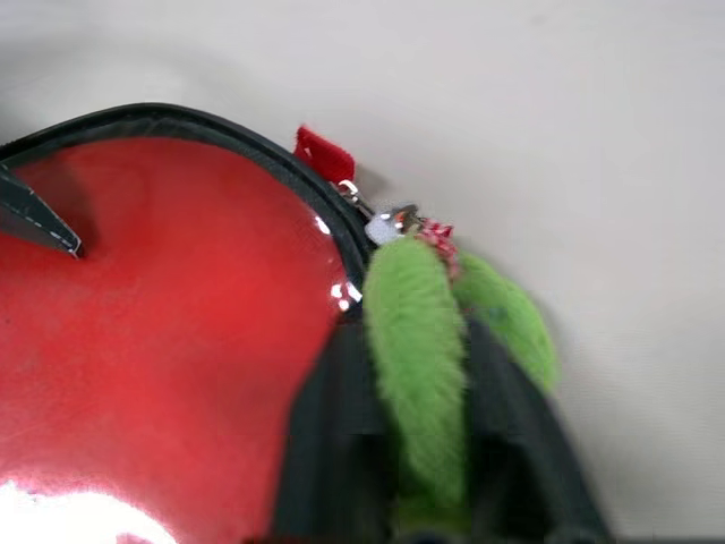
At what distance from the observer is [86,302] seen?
0.114m

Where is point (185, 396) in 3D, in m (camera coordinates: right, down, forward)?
(-0.039, 0.028, 0.101)

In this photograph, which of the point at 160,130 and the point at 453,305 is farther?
the point at 160,130

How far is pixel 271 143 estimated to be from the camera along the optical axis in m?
0.125

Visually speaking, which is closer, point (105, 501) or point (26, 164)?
point (105, 501)

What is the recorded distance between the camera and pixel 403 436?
0.205 feet

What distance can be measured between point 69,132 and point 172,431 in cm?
10.5

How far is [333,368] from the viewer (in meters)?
0.069

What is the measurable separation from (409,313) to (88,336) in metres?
0.085

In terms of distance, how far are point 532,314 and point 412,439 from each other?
0.197ft

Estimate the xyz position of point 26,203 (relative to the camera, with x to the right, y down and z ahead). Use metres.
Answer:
(-0.090, -0.019, 0.121)

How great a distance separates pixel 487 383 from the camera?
0.065 meters

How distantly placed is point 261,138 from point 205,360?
6.3 cm

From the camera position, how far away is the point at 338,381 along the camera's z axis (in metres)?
0.066

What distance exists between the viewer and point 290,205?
11.7 cm

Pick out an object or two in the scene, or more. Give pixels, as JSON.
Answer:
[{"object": "fuzzy green zipper charm", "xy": [510, 319]}]

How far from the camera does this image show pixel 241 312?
10.8 centimetres

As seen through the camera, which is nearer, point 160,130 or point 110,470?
point 110,470
